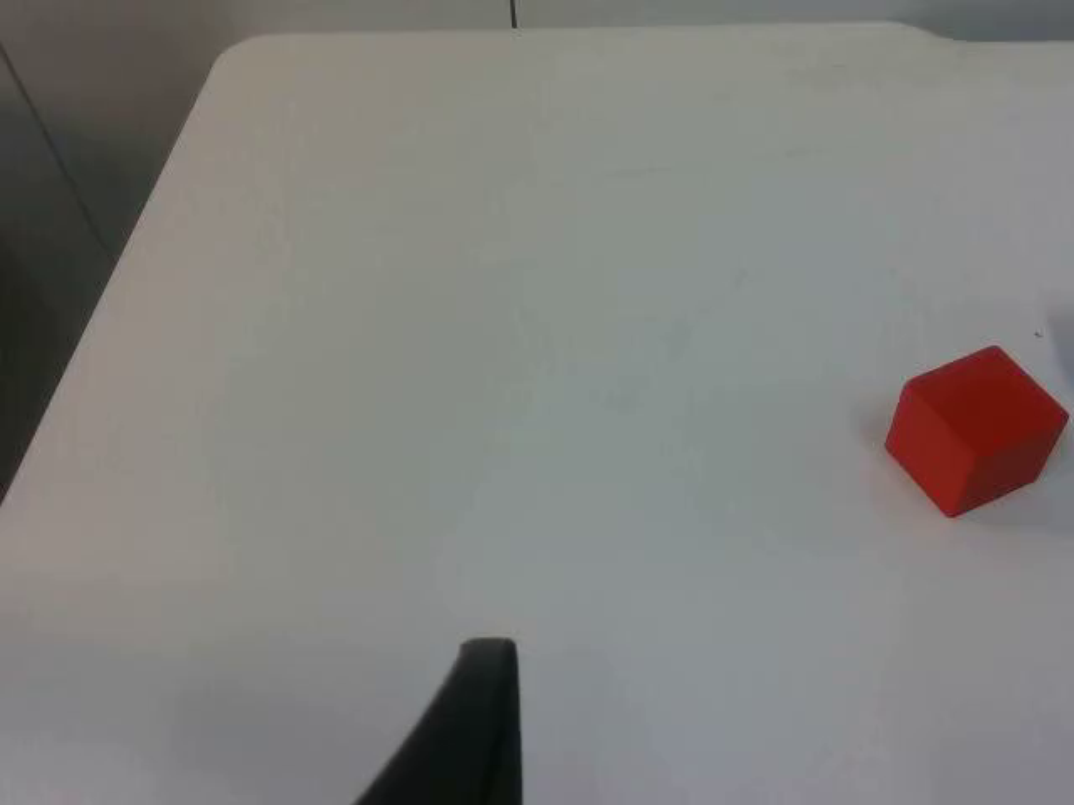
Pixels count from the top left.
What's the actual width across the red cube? ~66 millimetres
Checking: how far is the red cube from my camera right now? ~437 millimetres
